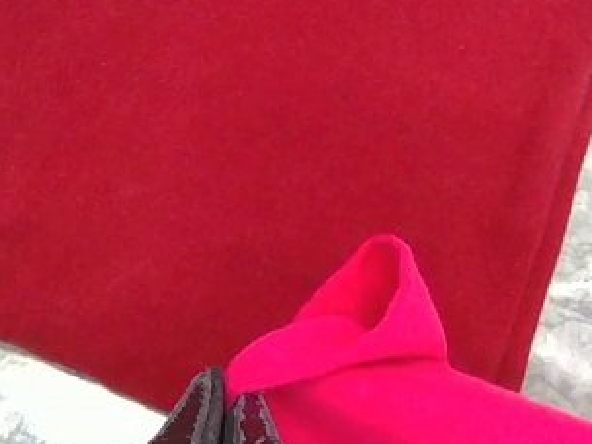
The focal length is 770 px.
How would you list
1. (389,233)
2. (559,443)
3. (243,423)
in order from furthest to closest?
1. (389,233)
2. (559,443)
3. (243,423)

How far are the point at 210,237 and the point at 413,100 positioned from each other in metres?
0.077

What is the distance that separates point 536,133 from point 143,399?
0.145 m

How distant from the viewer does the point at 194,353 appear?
8.17 inches

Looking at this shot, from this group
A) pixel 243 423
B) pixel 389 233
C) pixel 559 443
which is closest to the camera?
pixel 243 423

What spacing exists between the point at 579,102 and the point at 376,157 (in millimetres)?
70

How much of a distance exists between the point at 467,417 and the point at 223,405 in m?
0.095

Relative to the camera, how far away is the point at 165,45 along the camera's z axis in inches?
9.17

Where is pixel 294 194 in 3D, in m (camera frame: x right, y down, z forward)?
(-0.001, -0.008, 0.223)

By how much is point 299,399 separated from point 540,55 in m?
0.139

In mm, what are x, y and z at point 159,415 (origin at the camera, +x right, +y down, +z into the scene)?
(-41, 58, 224)

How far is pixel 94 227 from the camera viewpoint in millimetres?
211

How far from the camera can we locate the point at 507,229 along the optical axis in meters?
0.236

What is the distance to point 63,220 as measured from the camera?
0.690 feet

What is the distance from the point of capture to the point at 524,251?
0.236 meters

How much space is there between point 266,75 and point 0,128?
3.09 inches

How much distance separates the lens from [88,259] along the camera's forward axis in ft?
0.685

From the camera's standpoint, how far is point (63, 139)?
0.217 meters

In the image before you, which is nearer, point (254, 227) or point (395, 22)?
point (254, 227)

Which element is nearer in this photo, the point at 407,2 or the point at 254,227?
the point at 254,227

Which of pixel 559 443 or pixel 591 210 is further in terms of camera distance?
pixel 591 210

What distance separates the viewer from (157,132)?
0.729 feet

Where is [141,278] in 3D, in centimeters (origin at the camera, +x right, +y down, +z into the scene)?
(-4.3, 1.6, 20.9)
